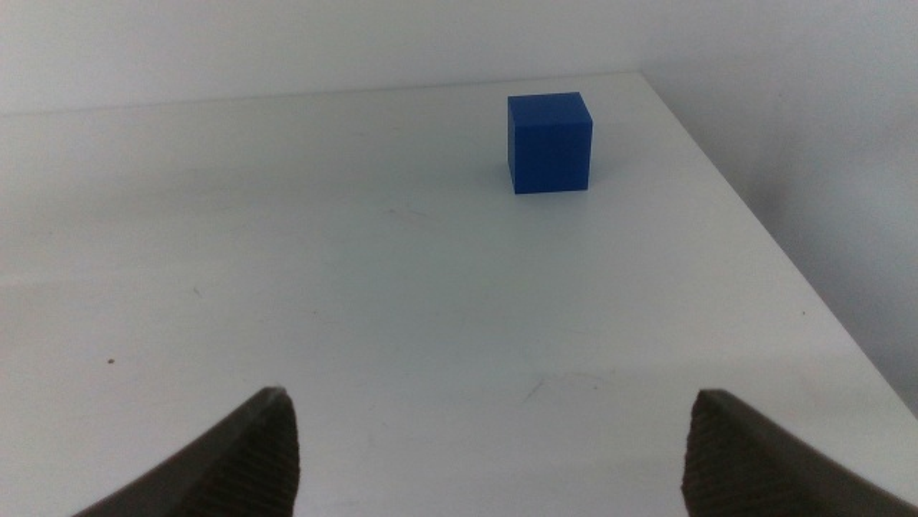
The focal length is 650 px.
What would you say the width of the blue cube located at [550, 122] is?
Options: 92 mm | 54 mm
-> 54 mm
